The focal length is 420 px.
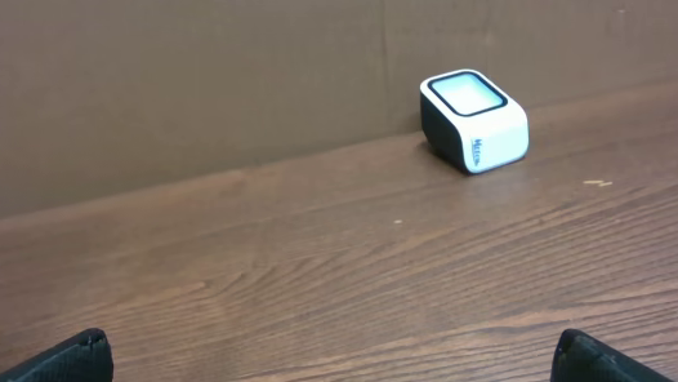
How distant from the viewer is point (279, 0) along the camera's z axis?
53.9 centimetres

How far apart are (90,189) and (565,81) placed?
28.87 inches

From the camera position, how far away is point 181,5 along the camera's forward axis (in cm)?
52.7

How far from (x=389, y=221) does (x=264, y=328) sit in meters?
0.175

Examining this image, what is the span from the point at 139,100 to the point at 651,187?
61.5 centimetres

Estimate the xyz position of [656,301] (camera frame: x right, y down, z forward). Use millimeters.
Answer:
(225, 78, 298)

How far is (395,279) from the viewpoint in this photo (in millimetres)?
359

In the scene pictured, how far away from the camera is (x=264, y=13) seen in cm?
54.4

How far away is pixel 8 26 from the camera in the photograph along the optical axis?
1.686 ft

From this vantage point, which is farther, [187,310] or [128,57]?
[128,57]

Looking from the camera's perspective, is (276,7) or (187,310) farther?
(276,7)

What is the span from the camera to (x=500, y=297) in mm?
323

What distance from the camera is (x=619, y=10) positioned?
60.3 cm

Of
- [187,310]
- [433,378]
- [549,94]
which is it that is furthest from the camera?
[549,94]

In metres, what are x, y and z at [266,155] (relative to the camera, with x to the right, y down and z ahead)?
(-0.110, -0.053, 0.632)

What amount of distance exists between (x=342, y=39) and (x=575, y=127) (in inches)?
13.06

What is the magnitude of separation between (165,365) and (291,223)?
19.7 centimetres

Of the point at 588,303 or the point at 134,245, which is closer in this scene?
the point at 588,303

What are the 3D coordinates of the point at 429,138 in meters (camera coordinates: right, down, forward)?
(0.118, -0.068, 0.552)

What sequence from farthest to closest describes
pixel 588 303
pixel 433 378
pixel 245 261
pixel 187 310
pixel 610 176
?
pixel 610 176
pixel 245 261
pixel 187 310
pixel 588 303
pixel 433 378

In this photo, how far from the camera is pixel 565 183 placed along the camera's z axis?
0.450 m

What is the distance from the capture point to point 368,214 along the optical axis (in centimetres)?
45.5

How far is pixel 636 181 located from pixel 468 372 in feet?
0.991
